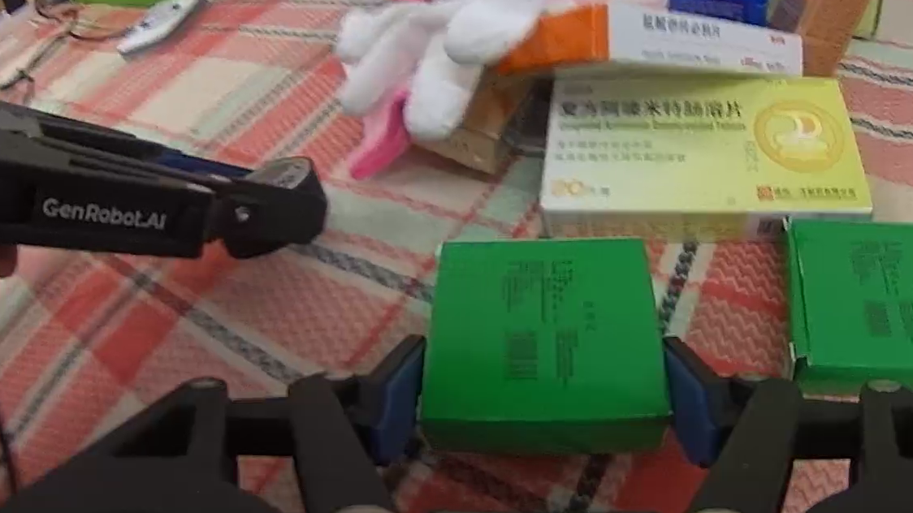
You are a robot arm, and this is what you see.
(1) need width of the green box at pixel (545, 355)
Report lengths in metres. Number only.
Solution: 0.053
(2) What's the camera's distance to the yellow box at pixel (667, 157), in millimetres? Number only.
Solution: 211
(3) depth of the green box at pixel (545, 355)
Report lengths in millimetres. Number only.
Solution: 130
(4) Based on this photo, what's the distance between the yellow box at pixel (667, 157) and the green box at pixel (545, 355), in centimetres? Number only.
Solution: 10.4
